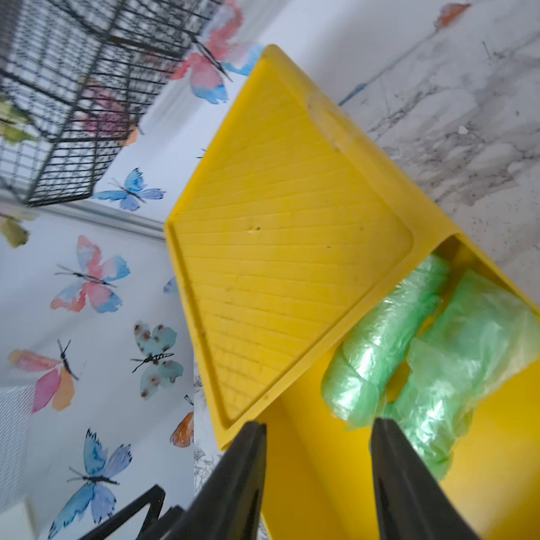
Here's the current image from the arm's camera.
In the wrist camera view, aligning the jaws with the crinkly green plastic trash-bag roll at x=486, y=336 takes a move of seventy-seven millimetres right and three millimetres up.
